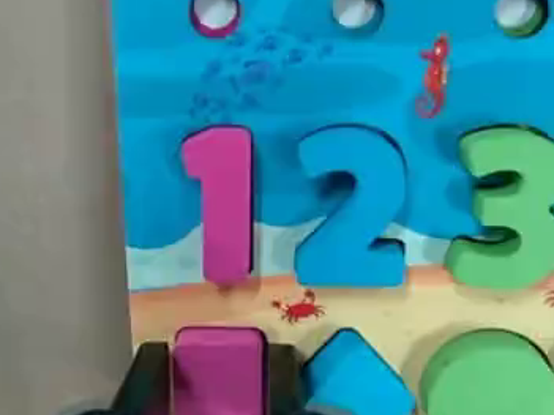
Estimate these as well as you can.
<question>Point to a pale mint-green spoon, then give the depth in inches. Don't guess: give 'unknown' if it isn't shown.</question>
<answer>unknown</answer>
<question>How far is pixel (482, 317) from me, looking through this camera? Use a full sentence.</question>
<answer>In camera coordinates, pixel (482, 317) has a depth of 6.3 in.</answer>
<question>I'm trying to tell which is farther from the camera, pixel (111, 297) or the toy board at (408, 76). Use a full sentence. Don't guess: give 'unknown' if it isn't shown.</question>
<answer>Checking pixel (111, 297) against the toy board at (408, 76), the farther from the camera turns out to be pixel (111, 297).</answer>
